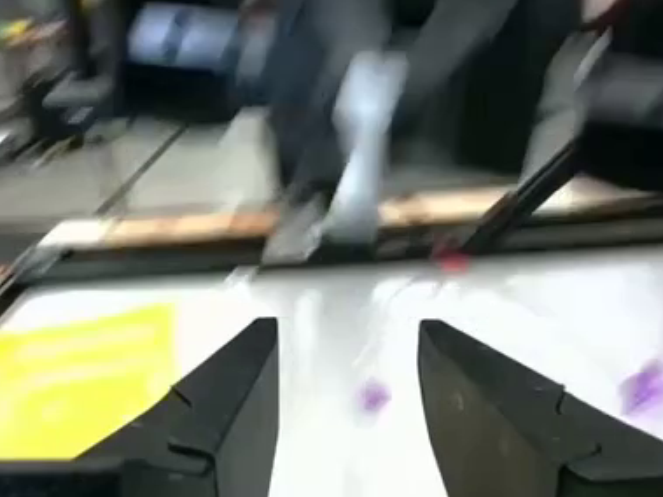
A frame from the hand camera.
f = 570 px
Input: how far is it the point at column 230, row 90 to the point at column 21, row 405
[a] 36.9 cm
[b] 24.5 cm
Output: a
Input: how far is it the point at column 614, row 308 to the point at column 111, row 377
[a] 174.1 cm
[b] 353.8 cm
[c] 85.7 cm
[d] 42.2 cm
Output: d
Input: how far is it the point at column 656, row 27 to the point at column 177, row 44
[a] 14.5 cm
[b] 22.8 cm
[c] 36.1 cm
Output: a
